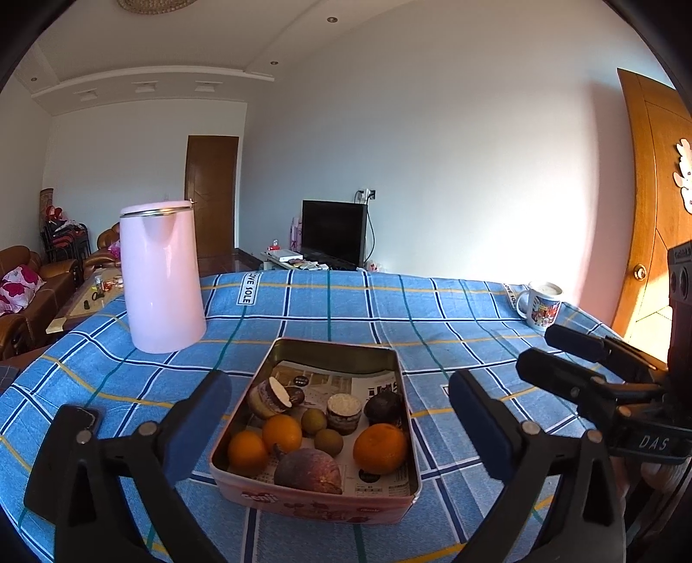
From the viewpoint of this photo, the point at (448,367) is 0.357 meters away.
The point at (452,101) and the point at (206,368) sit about 1.734 meters from each other.
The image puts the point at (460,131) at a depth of 1.180 meters.
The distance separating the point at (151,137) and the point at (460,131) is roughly 4.134 meters.
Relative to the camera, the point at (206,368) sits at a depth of 0.308 meters.
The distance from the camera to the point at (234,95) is 3.097 meters.
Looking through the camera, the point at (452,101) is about 1.153 meters away.
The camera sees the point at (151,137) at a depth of 2.718 meters.
